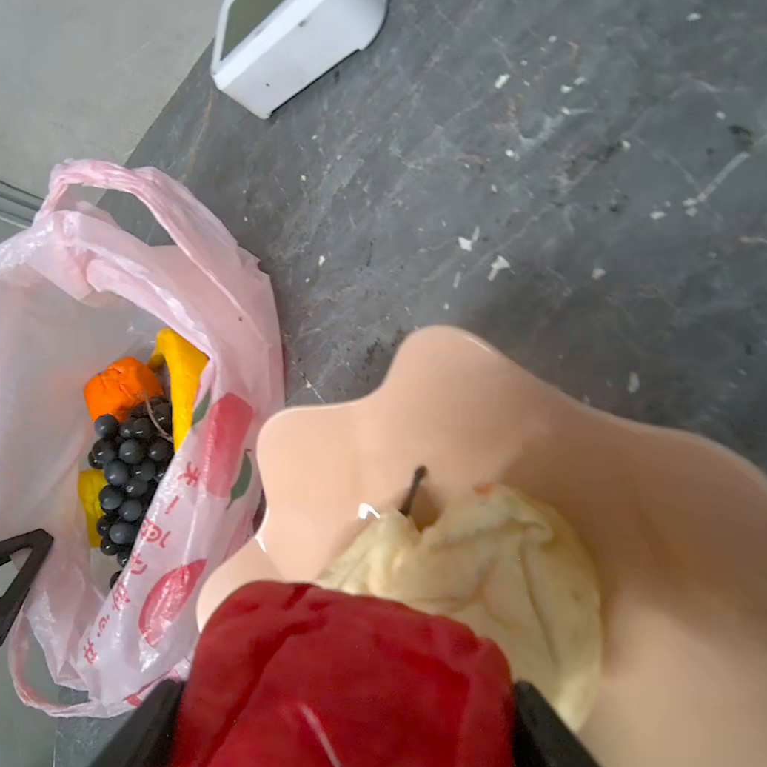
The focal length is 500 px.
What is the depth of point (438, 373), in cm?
17.7
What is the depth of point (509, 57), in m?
0.25
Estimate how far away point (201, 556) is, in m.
0.28
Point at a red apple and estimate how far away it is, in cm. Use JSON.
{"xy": [345, 728], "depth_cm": 7.4}
